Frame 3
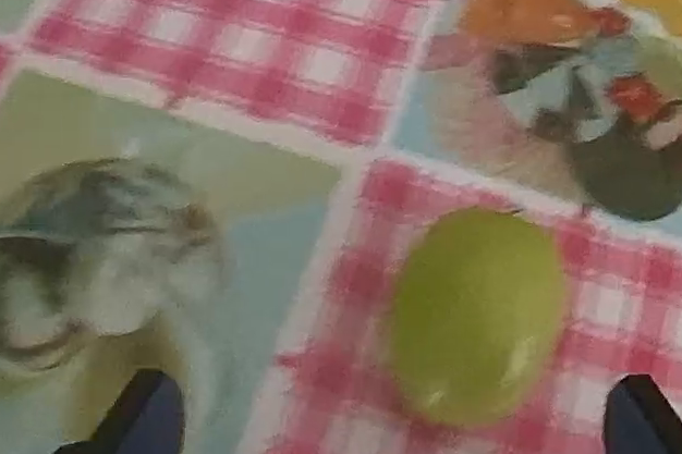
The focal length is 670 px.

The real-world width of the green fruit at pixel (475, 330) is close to 3.8cm.
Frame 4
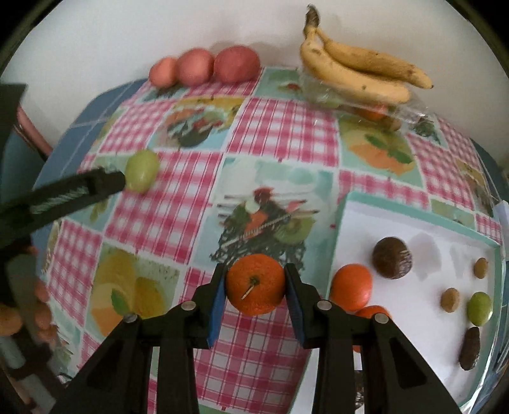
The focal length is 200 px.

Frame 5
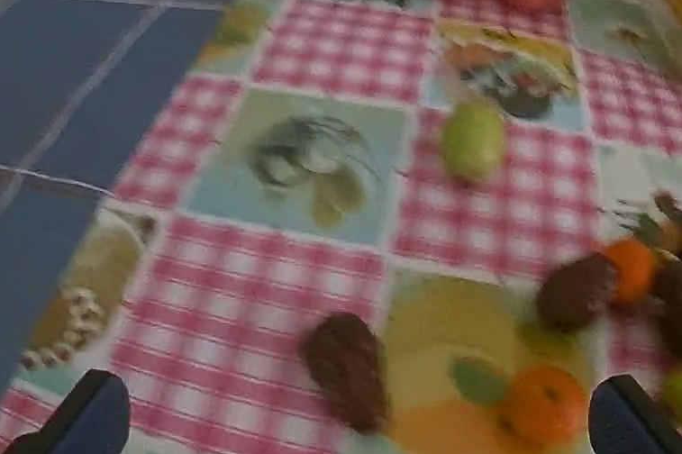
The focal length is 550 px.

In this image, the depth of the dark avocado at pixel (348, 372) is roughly 22.3cm.
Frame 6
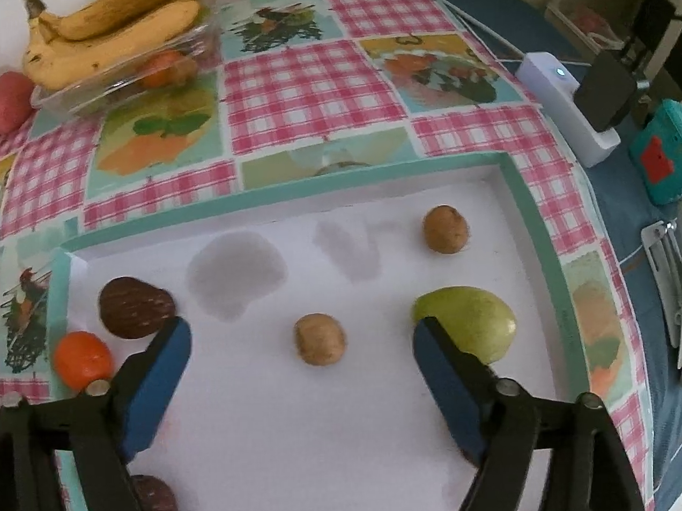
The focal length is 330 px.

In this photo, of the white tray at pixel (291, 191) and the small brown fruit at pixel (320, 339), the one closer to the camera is the small brown fruit.
